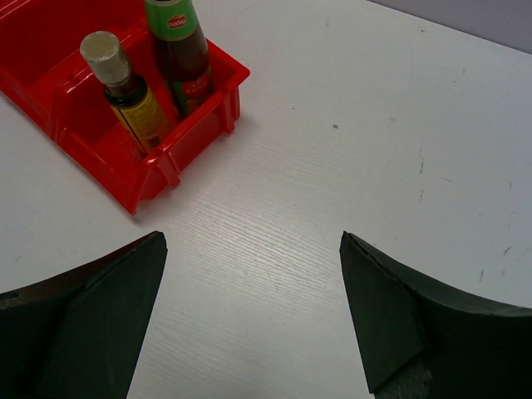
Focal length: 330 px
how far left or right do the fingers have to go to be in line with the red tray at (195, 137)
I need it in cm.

left by 6.7 cm

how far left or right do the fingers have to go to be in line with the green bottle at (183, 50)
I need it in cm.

left by 6.7 cm

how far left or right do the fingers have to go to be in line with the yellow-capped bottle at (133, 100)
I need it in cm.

left by 10.8 cm

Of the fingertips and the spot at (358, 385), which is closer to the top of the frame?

the fingertips

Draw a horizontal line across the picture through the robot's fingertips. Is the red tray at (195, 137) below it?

no

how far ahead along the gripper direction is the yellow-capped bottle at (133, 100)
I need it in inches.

6.3 in

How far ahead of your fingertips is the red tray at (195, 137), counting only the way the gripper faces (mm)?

181 mm

